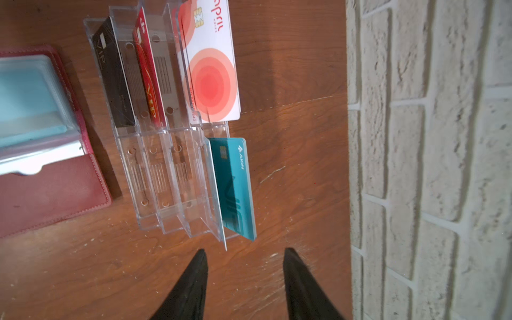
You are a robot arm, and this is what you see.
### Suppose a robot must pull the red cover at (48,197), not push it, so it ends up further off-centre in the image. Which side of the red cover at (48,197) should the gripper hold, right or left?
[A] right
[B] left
[B] left

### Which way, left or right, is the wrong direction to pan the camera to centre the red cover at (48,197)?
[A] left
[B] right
[B] right

